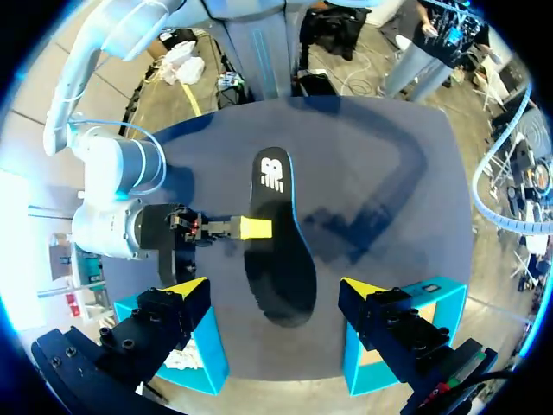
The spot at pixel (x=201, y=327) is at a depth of 402 mm.
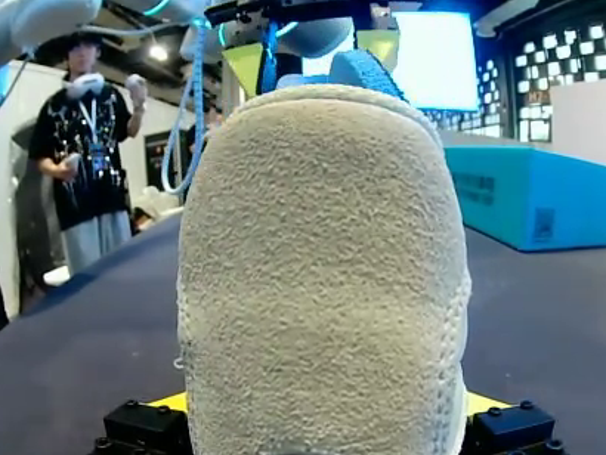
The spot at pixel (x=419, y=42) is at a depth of 1442 mm.
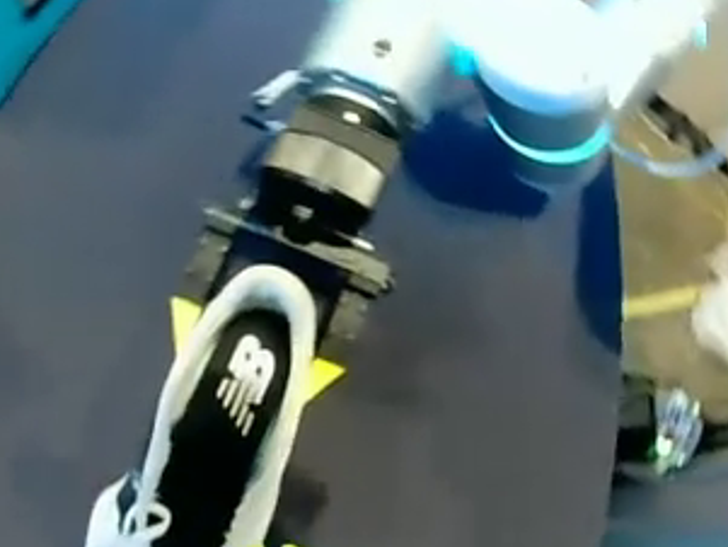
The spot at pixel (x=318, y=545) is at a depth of 320 mm.
